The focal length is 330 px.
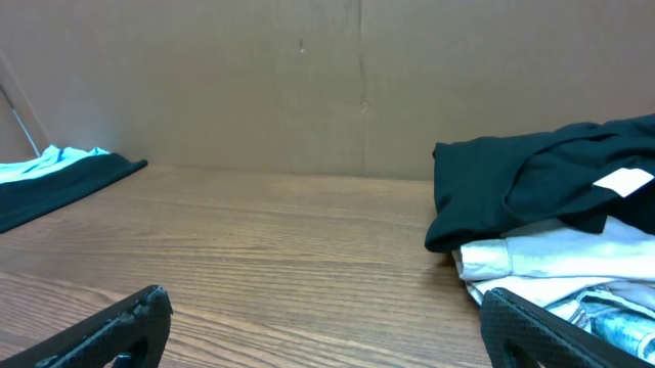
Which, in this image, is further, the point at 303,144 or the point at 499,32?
the point at 303,144

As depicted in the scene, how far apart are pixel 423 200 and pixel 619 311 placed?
0.973 ft

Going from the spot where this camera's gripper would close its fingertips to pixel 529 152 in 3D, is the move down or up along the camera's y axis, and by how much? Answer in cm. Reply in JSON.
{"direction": "up", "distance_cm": 6.6}

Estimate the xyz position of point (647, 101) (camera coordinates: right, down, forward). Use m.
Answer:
(0.476, -0.119, 0.486)

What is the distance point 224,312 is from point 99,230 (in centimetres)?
30.4

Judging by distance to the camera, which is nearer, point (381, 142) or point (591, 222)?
point (591, 222)

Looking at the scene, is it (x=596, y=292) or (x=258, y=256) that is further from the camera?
(x=258, y=256)

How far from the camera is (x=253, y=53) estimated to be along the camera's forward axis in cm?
59.4

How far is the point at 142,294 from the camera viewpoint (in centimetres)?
8.3

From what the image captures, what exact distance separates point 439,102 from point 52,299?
1.972 ft

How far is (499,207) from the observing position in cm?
31.3

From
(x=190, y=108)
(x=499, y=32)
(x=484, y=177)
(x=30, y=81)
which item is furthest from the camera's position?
(x=30, y=81)

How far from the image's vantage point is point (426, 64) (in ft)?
1.760

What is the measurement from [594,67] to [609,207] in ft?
1.047

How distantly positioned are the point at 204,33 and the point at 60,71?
382 millimetres

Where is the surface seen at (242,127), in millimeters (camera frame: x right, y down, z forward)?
(-166, -112, 670)

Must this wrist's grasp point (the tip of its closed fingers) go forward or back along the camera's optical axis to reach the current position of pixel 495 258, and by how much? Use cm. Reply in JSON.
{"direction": "forward", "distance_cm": 21.3}

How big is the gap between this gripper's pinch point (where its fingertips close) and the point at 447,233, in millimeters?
273

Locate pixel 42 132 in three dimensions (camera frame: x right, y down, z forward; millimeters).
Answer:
(-710, -126, 827)

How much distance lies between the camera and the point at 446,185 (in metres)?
0.391

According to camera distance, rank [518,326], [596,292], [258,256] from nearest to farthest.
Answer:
1. [518,326]
2. [596,292]
3. [258,256]

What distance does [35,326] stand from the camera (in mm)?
343

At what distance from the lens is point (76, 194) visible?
2.056 ft

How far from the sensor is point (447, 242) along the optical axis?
345mm

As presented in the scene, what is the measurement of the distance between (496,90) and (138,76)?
67.6cm

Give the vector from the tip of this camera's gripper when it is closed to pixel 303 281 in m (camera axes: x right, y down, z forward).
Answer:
(-0.024, 0.080, 0.291)

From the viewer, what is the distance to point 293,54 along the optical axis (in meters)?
0.578
